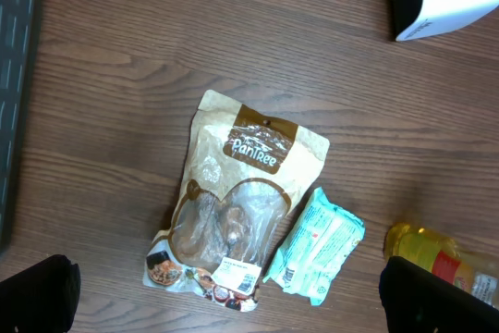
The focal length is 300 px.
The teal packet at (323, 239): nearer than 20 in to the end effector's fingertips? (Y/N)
Y
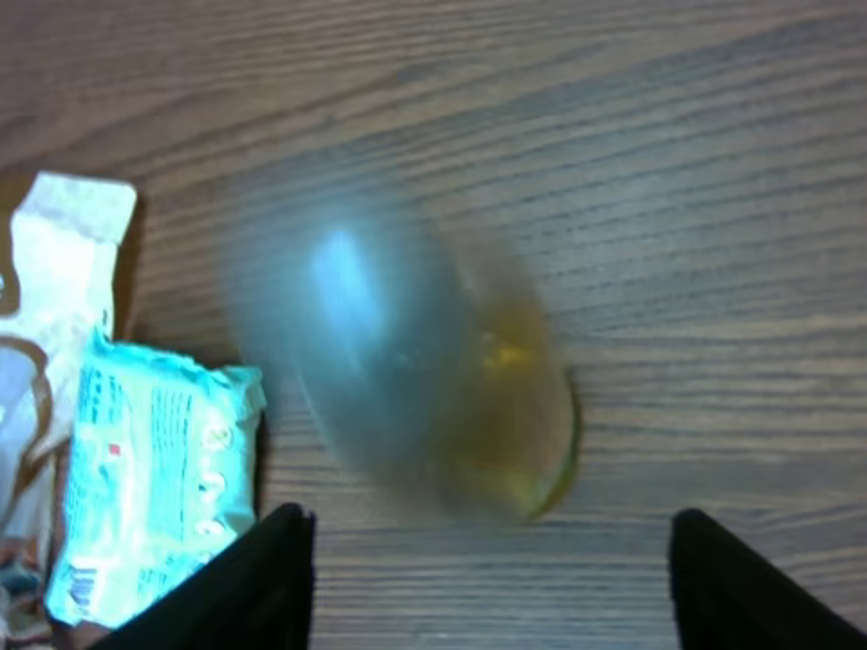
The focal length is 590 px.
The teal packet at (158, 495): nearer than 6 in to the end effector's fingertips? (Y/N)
N
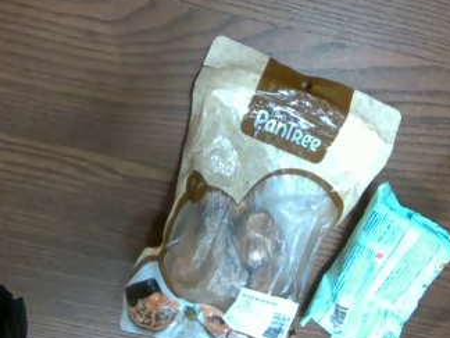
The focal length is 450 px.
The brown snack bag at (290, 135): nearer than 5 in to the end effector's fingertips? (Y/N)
N
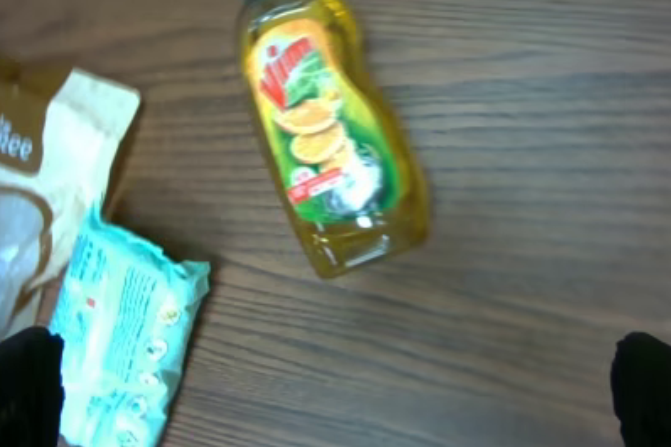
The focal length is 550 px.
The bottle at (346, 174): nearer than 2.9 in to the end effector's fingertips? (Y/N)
N
